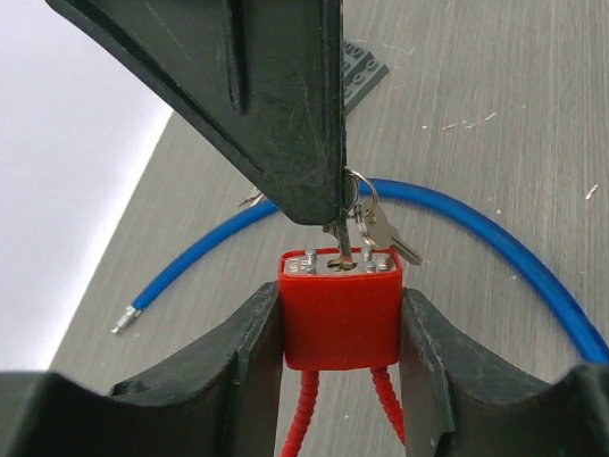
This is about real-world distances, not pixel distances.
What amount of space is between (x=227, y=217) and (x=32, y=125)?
289 millimetres

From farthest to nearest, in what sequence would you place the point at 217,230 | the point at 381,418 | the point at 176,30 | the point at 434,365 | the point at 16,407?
the point at 217,230 → the point at 381,418 → the point at 176,30 → the point at 434,365 → the point at 16,407

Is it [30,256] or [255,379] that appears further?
[30,256]

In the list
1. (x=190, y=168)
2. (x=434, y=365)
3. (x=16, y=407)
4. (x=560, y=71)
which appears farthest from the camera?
(x=190, y=168)

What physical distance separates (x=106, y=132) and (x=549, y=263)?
573mm

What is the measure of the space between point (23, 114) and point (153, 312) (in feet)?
0.97

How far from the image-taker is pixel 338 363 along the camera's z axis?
13.6cm

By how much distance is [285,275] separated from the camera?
131mm

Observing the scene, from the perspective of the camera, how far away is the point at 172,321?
43.8 cm

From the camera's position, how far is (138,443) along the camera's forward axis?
5.0cm

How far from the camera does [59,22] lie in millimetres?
623

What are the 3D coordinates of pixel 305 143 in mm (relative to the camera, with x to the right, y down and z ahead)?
(0, -21, 120)

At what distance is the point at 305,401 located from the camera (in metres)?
0.15

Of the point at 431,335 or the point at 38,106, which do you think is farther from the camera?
the point at 38,106

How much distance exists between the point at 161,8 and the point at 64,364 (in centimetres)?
50.1

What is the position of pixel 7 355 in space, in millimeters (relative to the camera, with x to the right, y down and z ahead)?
(-312, 134, 543)

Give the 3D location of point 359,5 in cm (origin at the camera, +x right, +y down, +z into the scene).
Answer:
(5.9, -23.4, 51.4)

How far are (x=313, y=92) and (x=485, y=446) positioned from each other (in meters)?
0.09

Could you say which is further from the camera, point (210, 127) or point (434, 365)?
point (210, 127)

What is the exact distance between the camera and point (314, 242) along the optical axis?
1.215 ft

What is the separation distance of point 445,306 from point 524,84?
16.1 cm

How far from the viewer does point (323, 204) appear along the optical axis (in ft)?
0.41

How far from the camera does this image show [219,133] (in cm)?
12.0
